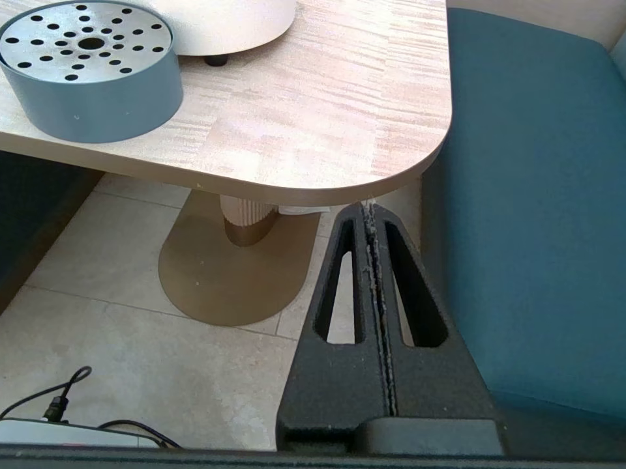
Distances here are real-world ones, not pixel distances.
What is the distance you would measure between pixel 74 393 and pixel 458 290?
80.8 cm

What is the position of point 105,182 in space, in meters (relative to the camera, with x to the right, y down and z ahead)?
(-0.612, -0.153, 1.244)

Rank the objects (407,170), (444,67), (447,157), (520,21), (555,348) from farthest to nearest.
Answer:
(520,21) → (447,157) → (555,348) → (444,67) → (407,170)

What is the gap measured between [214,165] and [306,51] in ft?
0.598

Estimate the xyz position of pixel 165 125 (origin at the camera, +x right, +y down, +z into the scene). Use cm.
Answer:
(-11.4, -8.4, 32.4)

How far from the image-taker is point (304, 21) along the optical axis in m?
0.450

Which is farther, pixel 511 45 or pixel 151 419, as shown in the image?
pixel 511 45

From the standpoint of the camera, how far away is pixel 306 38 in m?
0.428

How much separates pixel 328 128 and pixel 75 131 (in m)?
0.182

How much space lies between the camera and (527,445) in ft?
2.141

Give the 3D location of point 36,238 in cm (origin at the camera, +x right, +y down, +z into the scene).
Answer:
(-66.2, 0.8, 100.7)

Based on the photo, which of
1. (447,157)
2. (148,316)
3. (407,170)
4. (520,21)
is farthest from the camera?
(520,21)

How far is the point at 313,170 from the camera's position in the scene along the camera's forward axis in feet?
1.006

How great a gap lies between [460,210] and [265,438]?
0.610m

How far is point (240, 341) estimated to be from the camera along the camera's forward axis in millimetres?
985

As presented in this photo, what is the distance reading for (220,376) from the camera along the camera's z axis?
3.060ft

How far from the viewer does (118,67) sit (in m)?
0.287

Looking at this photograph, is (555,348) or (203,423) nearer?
(555,348)

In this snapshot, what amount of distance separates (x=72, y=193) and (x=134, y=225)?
168mm

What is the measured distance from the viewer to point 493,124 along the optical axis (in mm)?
878

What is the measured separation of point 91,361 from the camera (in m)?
0.931

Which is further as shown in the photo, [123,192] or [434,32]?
[123,192]

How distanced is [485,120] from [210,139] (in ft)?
2.426
